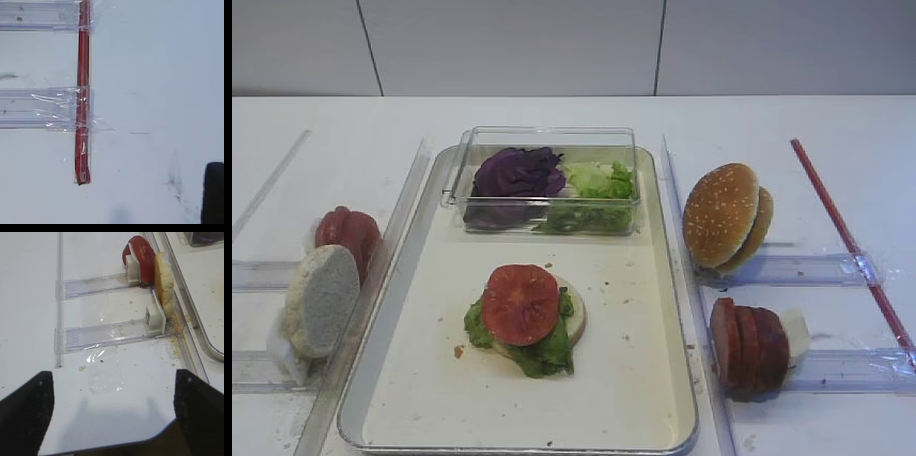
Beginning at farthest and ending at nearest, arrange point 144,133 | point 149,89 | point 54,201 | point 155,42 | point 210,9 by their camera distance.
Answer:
point 210,9 > point 155,42 > point 149,89 > point 144,133 > point 54,201

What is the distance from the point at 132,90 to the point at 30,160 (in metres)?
0.11

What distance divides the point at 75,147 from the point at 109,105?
0.05m

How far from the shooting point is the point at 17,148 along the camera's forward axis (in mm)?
310

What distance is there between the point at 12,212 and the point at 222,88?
20.3cm

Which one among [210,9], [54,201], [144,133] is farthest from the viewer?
[210,9]

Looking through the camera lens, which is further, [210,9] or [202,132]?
[210,9]

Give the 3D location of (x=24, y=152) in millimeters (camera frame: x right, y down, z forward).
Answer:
(-69, 32, 309)

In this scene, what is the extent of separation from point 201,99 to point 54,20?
161mm

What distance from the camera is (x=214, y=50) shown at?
0.37 metres

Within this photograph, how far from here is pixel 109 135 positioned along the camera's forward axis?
32.0 centimetres

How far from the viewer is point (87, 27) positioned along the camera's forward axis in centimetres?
38.0

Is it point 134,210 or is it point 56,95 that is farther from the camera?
point 56,95

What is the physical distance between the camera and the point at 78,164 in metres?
0.31

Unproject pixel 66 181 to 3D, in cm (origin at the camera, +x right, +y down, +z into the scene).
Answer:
(-3.5, 5.2, 29.8)

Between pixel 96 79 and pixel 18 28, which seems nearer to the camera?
pixel 96 79

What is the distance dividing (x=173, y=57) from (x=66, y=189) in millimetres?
159

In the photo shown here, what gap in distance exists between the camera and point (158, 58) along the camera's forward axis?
0.36 meters

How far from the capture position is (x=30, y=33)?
37.2cm

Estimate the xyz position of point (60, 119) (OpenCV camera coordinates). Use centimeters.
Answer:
(-4.3, 0.6, 32.5)

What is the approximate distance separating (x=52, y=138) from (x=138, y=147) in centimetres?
6.9

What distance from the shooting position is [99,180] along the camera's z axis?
30.0 cm

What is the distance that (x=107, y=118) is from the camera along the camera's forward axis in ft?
1.08
